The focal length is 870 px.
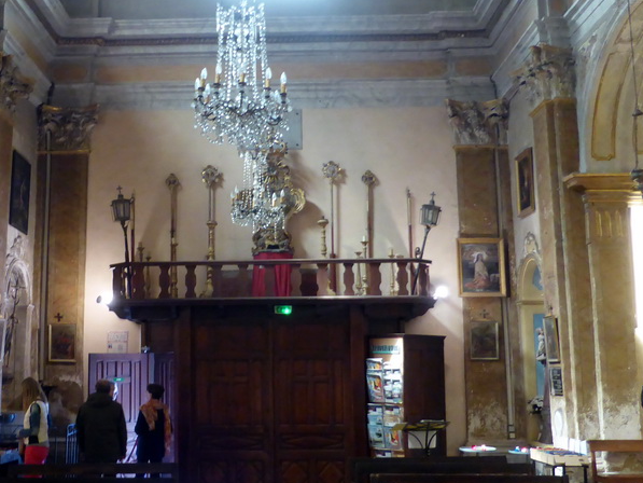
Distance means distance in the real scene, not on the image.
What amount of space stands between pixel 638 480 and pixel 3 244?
901 cm

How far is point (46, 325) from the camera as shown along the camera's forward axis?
568 inches

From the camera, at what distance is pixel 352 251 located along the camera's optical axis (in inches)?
601

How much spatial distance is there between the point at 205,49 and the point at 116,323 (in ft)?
16.9

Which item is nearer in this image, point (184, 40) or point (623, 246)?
point (623, 246)

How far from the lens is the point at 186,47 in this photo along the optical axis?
50.8ft

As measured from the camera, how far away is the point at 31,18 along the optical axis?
13.7 m

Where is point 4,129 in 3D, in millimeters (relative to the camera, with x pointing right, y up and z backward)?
(-4692, 1655, -12487)

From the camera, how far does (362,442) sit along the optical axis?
13.6 metres

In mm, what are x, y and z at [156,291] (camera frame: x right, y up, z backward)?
(-2841, -864, -14756)

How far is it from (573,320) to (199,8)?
8748mm

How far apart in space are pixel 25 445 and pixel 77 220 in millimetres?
5279

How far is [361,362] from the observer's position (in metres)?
13.8

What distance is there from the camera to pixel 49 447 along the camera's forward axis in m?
11.8

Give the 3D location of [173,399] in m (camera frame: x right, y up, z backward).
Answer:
(-2.32, -2.48, -13.48)

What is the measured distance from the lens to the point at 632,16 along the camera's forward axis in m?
10.7

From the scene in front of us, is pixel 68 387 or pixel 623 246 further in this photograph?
pixel 68 387

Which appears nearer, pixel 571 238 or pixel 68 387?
pixel 571 238

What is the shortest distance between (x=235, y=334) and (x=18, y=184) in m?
4.25

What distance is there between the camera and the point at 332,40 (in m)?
15.7

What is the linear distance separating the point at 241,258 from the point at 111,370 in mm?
3042
